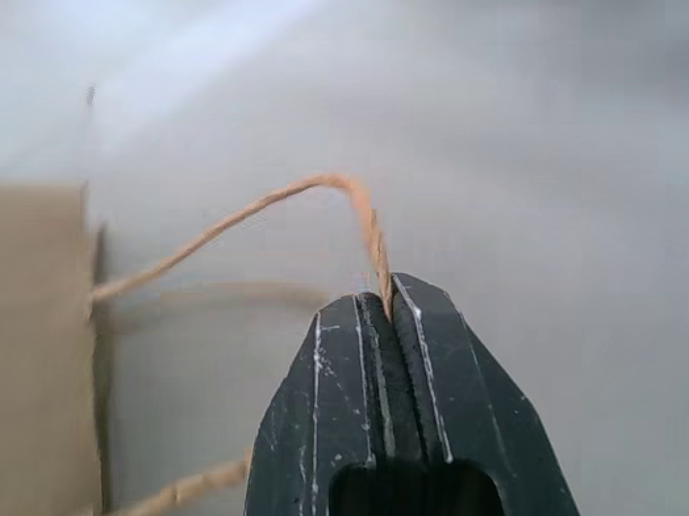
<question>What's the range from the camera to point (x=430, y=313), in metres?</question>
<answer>0.074 metres</answer>
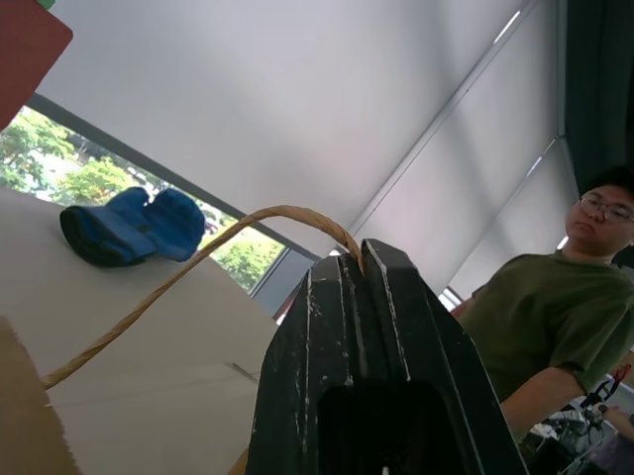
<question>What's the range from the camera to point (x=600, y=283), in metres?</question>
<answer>0.926 metres</answer>
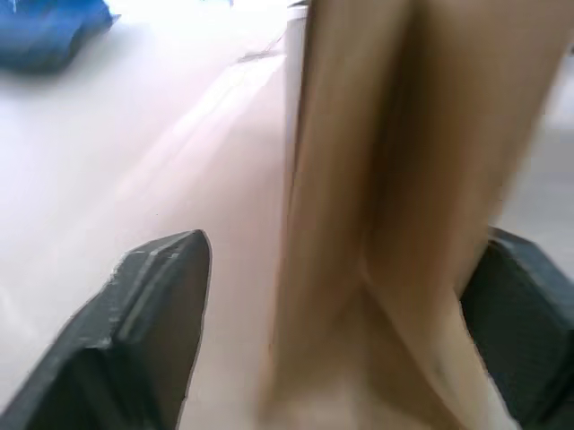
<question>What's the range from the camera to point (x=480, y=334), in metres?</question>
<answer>0.077 metres</answer>
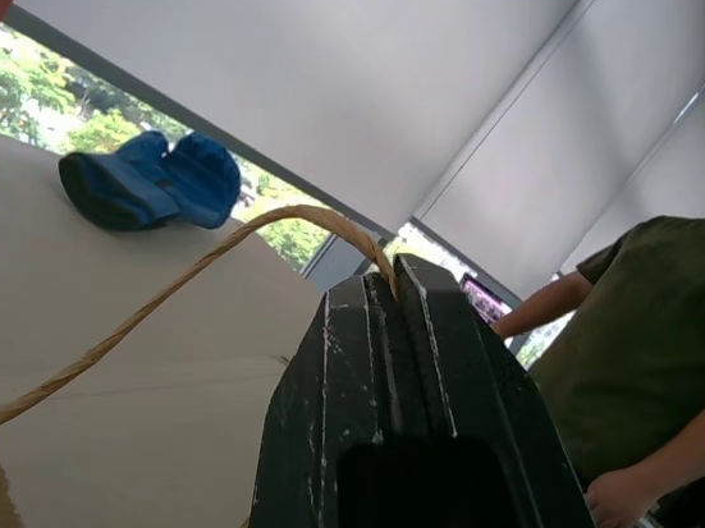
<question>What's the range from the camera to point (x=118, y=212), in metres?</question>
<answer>0.486 metres</answer>
